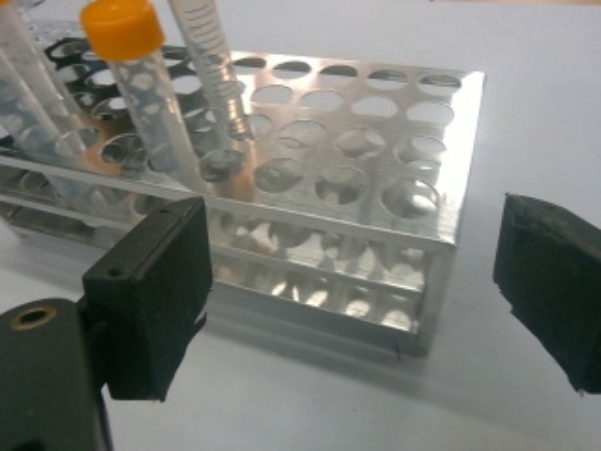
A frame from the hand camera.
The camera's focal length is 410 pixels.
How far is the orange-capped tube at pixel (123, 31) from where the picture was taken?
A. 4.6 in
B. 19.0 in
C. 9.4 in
A
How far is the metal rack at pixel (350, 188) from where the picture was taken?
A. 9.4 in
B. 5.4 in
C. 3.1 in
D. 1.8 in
B
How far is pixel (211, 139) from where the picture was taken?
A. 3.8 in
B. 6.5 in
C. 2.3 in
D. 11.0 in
B
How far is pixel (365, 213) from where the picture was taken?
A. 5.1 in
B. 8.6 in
A
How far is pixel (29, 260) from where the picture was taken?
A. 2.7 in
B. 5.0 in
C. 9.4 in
C
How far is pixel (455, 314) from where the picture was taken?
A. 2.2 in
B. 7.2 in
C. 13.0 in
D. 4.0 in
B
